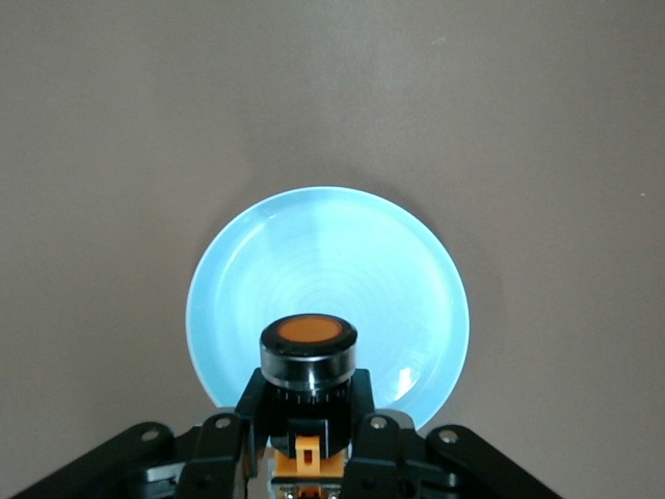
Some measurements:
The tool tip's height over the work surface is 119 mm.
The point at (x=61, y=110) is 0 mm above the work surface.
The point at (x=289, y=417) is 141 mm above the work surface.
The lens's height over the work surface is 272 mm.
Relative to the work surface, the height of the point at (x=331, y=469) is 139 mm.
